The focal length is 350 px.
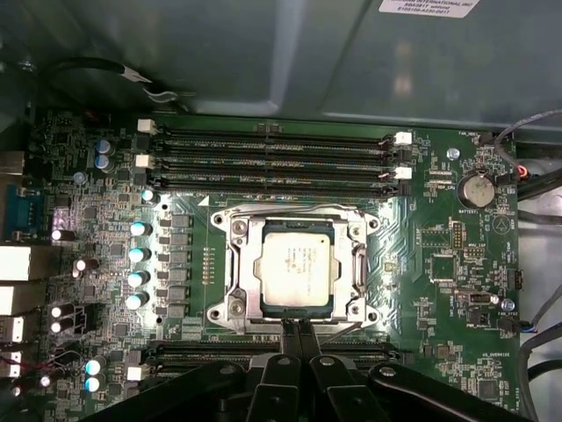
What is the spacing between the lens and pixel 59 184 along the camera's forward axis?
0.677 feet

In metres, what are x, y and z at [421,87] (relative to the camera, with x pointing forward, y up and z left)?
(0.173, 0.065, -0.072)

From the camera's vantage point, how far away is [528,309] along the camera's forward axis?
0.23 m

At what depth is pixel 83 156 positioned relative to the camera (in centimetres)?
20.9

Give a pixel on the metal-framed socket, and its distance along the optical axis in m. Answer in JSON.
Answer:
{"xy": [238, 265], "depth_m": 0.206}

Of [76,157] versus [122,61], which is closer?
[122,61]

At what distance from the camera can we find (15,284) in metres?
0.18

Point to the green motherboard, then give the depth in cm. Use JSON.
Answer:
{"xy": [439, 291], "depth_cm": 21.8}

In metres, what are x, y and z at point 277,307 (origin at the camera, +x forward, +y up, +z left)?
(0.205, -0.053, 0.001)

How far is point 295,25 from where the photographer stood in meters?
0.13

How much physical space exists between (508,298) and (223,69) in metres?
0.22

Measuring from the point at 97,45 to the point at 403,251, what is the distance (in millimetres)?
196

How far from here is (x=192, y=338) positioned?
0.21 metres

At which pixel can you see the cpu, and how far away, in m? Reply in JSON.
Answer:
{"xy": [298, 268], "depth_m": 0.205}

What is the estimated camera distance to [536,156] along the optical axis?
0.806 ft

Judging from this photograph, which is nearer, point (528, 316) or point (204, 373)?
point (204, 373)

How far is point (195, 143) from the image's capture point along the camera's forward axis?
21.2cm

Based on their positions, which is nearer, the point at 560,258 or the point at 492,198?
the point at 492,198

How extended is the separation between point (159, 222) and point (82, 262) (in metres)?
0.05

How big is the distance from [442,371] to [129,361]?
185 mm
